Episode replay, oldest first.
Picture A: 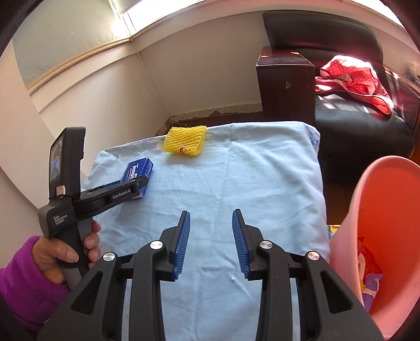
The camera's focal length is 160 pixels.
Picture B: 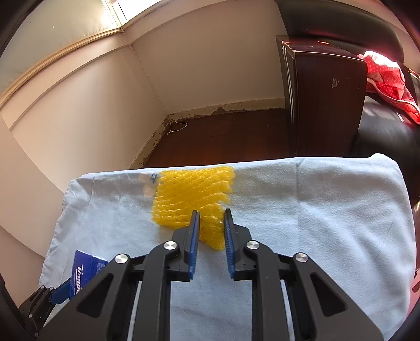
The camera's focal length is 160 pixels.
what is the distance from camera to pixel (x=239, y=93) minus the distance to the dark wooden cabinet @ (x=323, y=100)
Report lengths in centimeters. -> 77.6
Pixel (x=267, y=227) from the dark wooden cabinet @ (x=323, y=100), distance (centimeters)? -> 32.7
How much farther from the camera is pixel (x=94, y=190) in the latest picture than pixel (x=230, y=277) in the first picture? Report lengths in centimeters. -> 8.3
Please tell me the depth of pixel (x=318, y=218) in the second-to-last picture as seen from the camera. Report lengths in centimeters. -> 13.7
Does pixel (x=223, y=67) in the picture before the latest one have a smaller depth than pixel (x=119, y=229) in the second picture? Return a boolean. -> False
